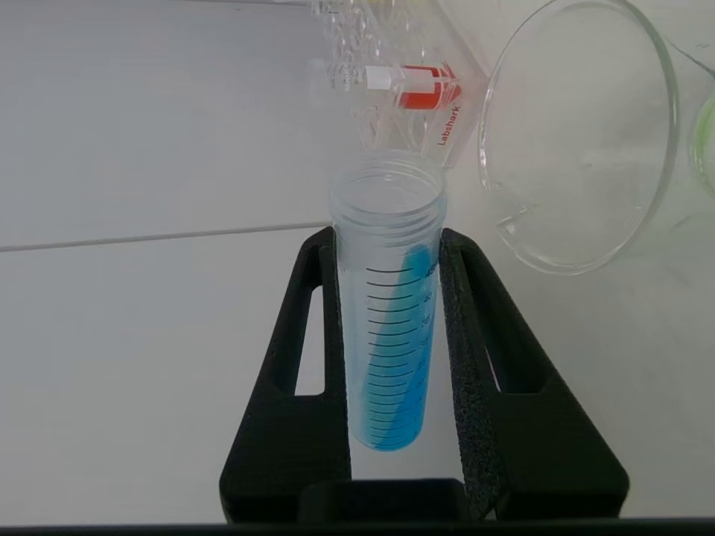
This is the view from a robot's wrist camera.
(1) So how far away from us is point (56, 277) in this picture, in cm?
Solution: 37.6 centimeters.
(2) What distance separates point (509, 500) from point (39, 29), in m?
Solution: 0.683 meters.
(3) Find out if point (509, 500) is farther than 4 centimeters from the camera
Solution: Yes.
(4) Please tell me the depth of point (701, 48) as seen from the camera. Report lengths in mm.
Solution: 206 millimeters.
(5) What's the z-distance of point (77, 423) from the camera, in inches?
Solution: 12.6 inches.
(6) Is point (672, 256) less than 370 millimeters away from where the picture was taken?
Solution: Yes.
